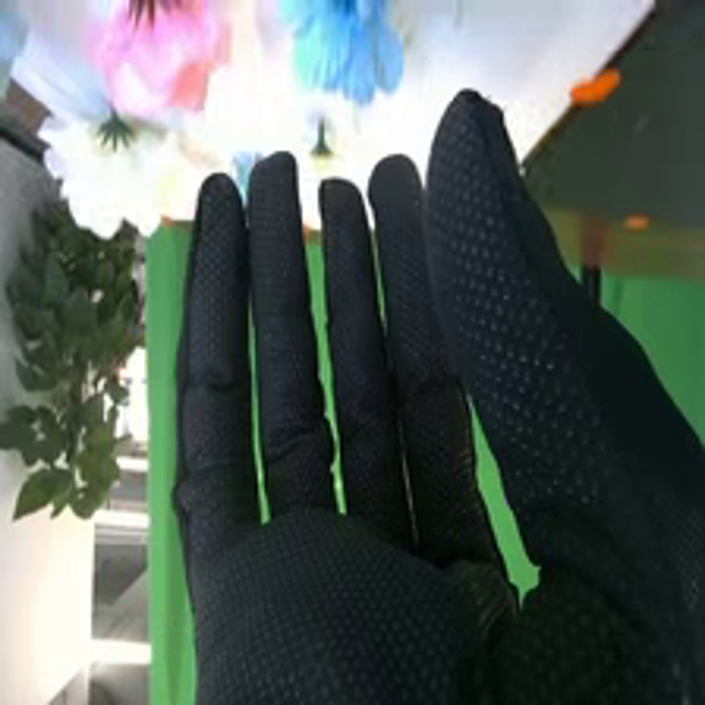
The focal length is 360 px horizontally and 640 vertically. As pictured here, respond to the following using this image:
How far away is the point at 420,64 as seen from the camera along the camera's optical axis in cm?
16.9

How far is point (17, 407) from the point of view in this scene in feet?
7.750

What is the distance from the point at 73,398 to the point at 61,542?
751 millimetres

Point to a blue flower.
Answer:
(338,48)

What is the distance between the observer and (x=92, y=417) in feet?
8.647

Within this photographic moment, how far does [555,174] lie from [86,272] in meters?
3.146

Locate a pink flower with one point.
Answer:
[158,55]

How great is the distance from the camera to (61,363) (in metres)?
2.472

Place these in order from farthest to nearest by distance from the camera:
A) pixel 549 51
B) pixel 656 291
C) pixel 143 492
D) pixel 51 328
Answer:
pixel 143 492, pixel 51 328, pixel 656 291, pixel 549 51

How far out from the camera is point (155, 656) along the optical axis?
1.257 m

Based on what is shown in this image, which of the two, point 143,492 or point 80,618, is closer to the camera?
point 80,618

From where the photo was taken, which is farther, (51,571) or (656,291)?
(51,571)

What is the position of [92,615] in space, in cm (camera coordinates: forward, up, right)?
(342.1, -144.8, -255.6)

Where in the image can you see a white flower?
(108, 174)

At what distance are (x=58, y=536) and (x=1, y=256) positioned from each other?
1236mm

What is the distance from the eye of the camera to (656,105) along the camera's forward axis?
0.181m

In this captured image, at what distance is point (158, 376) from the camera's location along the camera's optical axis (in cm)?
127.6

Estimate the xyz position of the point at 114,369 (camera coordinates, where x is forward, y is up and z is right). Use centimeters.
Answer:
(268.7, -8.4, -183.7)

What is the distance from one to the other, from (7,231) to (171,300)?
203.4cm

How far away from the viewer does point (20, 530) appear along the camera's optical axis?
243.2cm
